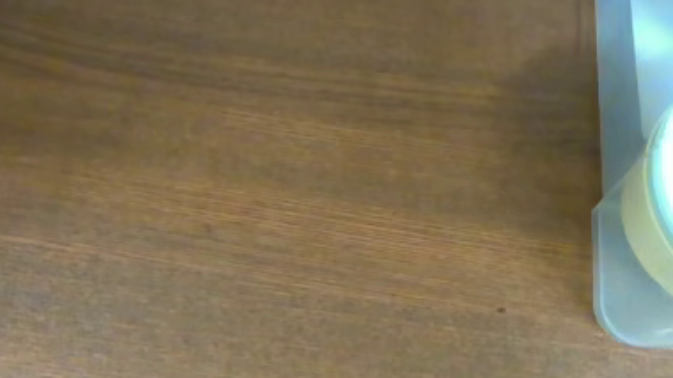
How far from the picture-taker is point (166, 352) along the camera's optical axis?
0.29m

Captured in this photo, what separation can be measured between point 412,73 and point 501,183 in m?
0.08

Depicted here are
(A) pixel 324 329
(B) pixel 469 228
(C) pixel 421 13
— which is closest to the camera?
(A) pixel 324 329

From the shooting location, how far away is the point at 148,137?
0.33m

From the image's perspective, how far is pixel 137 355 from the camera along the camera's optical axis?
28.7 centimetres

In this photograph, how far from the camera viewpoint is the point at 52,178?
1.044 ft

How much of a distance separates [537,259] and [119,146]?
0.783 feet

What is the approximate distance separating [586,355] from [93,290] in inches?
10.17

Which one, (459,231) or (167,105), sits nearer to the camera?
(459,231)

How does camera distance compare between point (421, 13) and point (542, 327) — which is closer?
point (542, 327)

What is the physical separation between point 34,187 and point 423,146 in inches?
8.53

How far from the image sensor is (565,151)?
0.33 metres

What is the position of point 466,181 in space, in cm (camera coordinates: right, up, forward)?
(7.2, 0.4, 32.3)

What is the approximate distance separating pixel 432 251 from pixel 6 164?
0.24 m

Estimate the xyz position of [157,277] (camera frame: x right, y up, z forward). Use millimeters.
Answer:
(-94, -47, 300)

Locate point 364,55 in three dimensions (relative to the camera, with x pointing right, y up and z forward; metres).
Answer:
(0.017, 0.079, 0.349)

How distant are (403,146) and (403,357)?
117mm

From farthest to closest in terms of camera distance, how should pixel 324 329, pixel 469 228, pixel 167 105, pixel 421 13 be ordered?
pixel 421 13 → pixel 167 105 → pixel 469 228 → pixel 324 329

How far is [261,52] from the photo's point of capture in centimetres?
34.8

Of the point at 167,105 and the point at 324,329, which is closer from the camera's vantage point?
the point at 324,329

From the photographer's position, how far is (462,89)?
1.125 ft

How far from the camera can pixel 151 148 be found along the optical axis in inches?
12.81

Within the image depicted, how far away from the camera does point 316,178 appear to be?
1.056 feet
